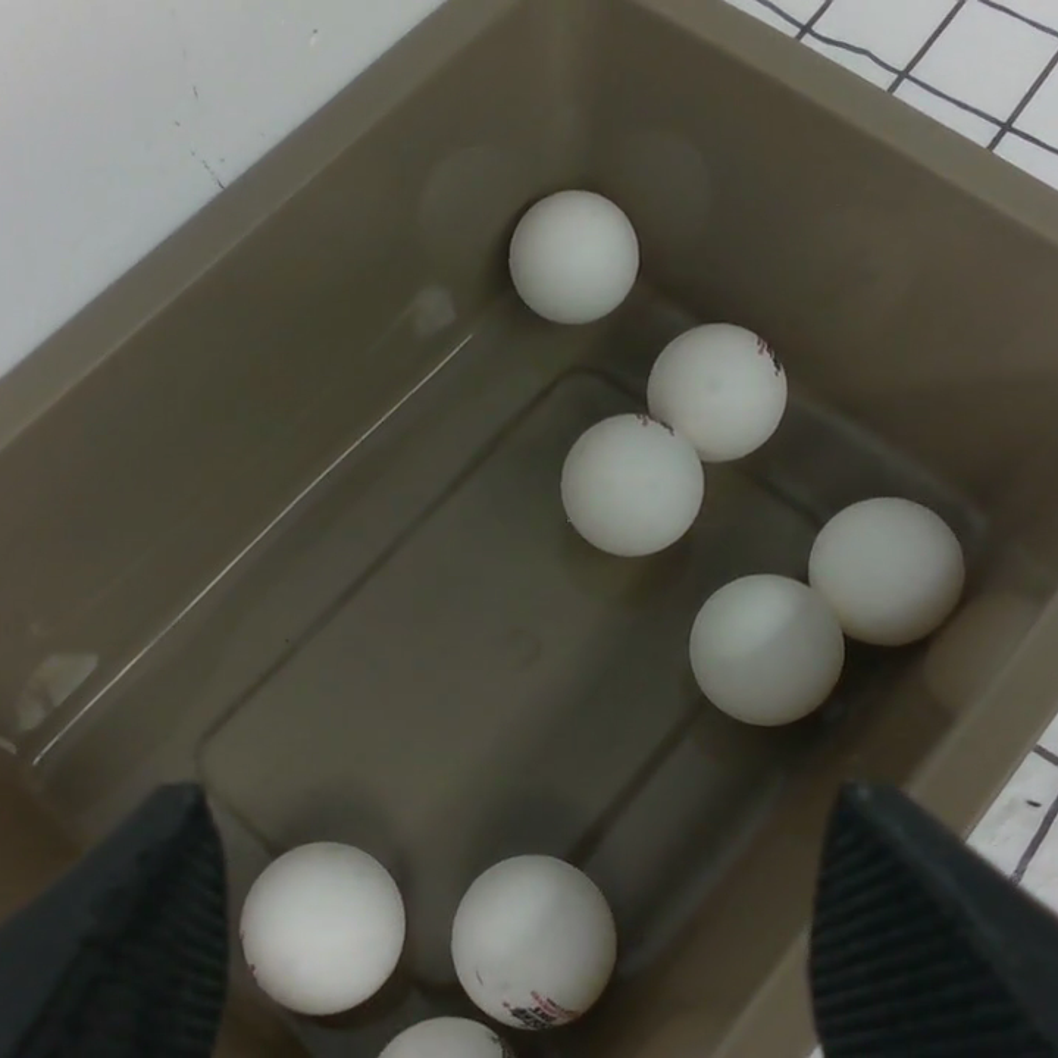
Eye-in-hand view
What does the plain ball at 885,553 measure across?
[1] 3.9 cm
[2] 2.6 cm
1
